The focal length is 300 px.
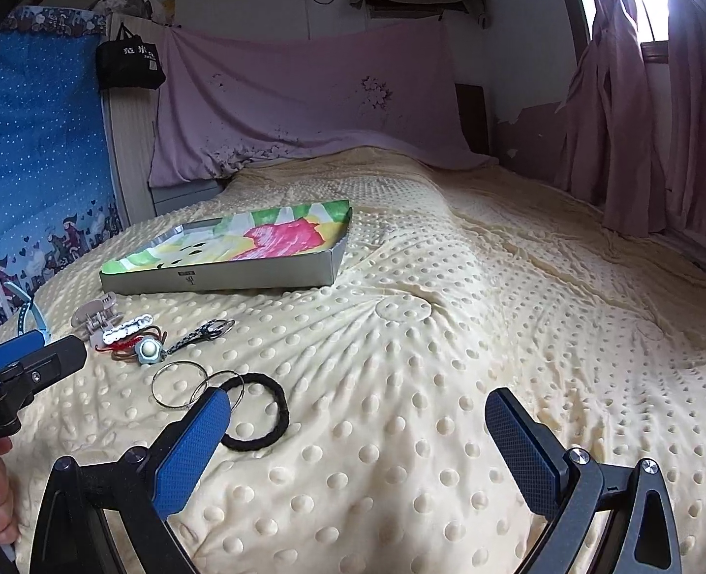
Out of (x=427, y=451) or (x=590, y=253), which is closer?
(x=427, y=451)

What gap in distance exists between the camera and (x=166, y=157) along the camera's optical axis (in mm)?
1263

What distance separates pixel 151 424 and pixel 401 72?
6.013 ft

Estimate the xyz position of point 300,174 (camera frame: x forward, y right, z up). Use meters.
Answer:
(1.213, -0.223, 0.482)

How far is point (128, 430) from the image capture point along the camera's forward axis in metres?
0.134

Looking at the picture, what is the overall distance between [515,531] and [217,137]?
1692mm

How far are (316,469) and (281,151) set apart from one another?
4.637 feet

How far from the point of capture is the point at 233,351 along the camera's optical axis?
0.679 feet

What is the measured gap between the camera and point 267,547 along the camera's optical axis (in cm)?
9.4

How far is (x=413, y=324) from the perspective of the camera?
0.749ft

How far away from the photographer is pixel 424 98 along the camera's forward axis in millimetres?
1418

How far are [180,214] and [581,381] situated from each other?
85.7 centimetres

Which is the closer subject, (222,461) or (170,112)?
(222,461)

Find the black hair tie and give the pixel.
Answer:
[267, 409]

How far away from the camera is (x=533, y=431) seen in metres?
0.070

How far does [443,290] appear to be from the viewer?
280 millimetres

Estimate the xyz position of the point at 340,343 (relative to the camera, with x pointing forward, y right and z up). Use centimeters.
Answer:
(21.2, -0.9, -4.0)

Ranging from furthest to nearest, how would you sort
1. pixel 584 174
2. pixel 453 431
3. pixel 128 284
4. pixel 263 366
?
pixel 584 174, pixel 128 284, pixel 263 366, pixel 453 431
